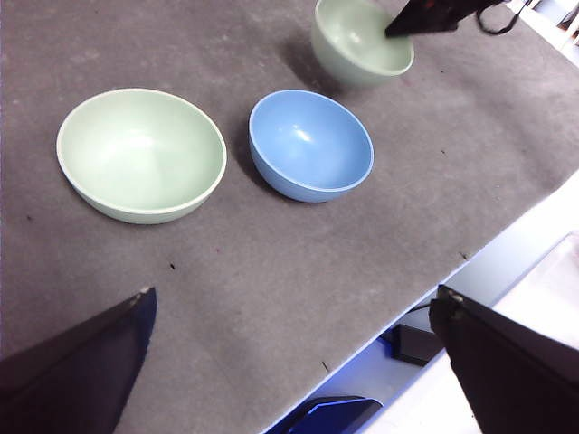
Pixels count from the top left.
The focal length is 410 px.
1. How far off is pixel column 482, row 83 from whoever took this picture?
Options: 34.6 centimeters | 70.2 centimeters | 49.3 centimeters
70.2 centimeters
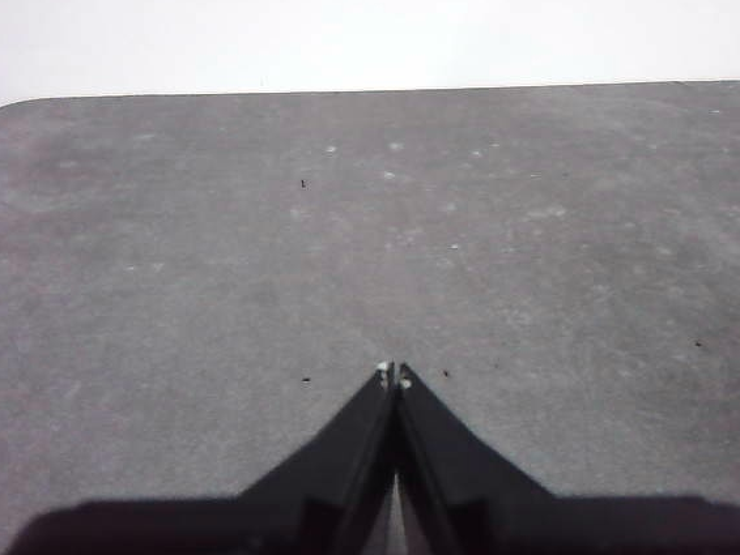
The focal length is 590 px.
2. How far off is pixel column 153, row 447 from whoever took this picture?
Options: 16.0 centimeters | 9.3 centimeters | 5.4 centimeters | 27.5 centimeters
27.5 centimeters
